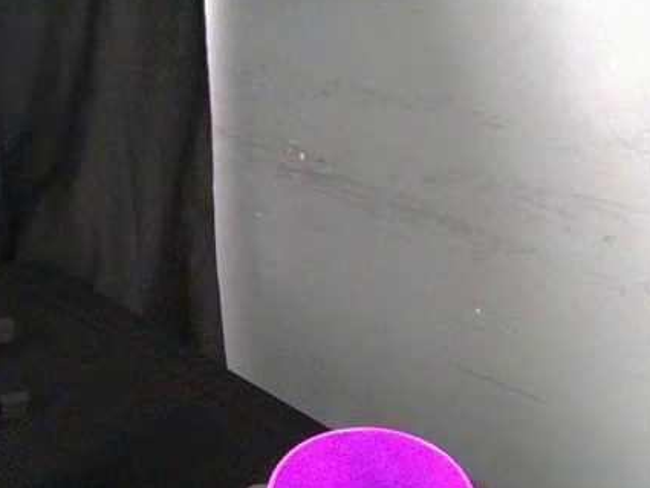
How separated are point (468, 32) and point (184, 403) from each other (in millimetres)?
526

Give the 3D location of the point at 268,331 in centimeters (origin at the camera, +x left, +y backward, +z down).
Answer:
(9.9, -105.3, 15.4)

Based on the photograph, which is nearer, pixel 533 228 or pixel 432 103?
pixel 533 228

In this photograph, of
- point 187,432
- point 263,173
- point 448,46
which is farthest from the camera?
point 263,173

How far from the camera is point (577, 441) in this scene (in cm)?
72.8

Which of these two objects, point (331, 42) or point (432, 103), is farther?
point (331, 42)

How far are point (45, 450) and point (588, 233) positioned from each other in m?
0.597

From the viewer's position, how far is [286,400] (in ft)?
3.495

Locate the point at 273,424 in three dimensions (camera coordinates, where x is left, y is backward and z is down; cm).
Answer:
(5.0, -57.4, 17.6)

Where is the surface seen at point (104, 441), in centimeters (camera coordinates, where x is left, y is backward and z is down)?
(20.1, -53.7, 18.1)

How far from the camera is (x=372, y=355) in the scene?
2.990ft

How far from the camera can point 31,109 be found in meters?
0.854

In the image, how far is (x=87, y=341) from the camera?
0.698 meters

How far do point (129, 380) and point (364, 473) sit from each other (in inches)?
20.71

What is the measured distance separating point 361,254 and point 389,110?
0.208 metres

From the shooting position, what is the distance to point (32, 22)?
0.821 meters

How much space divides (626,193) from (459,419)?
0.379m

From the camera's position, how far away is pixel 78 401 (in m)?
0.589

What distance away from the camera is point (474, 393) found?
2.654 feet

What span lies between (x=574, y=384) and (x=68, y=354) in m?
0.595

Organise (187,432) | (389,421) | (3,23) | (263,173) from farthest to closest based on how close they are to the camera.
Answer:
(263,173), (389,421), (3,23), (187,432)

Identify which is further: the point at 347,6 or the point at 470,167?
the point at 347,6

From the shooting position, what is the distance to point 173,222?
971 millimetres
